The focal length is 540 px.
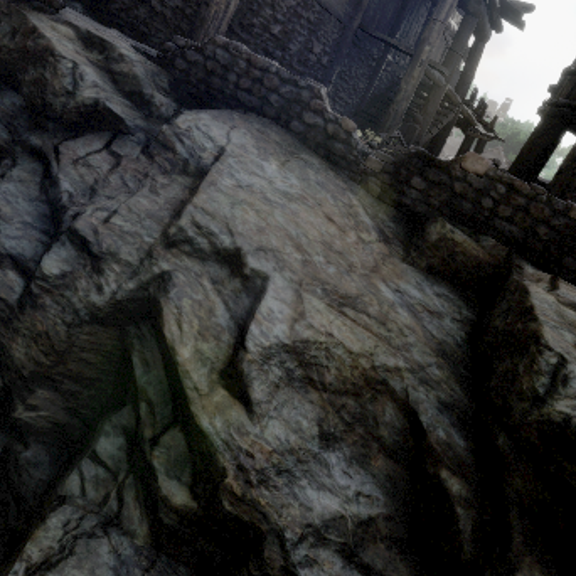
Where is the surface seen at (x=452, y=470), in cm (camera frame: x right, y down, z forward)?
(143, 156, 467)

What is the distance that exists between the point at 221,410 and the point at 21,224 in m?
3.30

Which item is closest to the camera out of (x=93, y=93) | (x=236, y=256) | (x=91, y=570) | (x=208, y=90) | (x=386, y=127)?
(x=91, y=570)

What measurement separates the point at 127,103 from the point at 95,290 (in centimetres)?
288

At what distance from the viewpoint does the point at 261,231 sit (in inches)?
220

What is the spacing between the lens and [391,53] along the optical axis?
1606 centimetres

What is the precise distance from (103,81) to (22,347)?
351cm

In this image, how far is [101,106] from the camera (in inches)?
263

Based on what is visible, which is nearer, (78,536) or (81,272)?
(78,536)

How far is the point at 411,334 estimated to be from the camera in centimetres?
534

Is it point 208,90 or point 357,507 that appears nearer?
point 357,507

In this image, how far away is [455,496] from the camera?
4.46 m

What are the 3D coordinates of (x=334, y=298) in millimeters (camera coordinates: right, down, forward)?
(474, 94, 5303)

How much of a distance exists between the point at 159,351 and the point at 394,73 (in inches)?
577

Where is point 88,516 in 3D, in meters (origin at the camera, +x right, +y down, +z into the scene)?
(-1.61, 1.85, 4.72)

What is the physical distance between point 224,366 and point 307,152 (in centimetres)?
323

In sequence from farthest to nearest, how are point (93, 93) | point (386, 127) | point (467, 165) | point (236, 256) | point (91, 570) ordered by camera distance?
point (386, 127) > point (93, 93) > point (467, 165) > point (236, 256) > point (91, 570)

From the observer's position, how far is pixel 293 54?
12.0 m

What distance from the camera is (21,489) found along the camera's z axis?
5.72 meters

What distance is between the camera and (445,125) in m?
16.9

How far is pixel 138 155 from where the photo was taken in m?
6.55

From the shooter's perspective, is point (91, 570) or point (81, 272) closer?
point (91, 570)

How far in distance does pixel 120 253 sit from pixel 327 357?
231 cm
